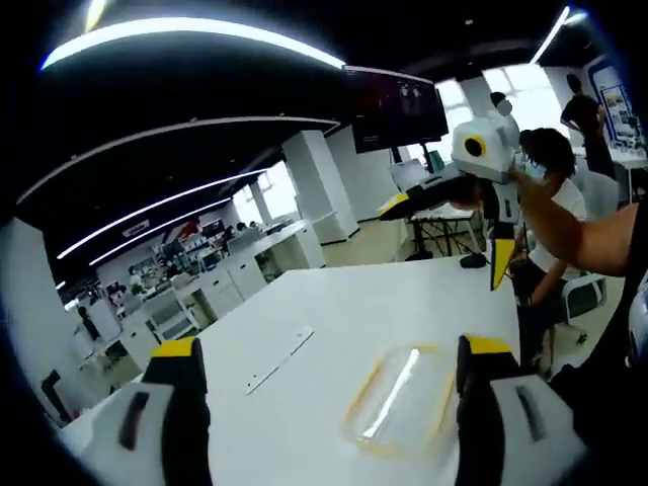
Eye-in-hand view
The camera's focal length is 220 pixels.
Is the surface at (441, 336) further back in the scene than the surface at (222, 208)? (yes/no) -> No
delta depth the surface at (388, 254) vs the surface at (157, 319)? I need it in centimetres. Leave out the unit. -> 135
depth from camera for the surface at (439, 87)
I need it in centimetres. Leave out the unit. -> 317
The surface at (309, 403) — depth? I need it in centimetres. Leave out the unit. -> 36
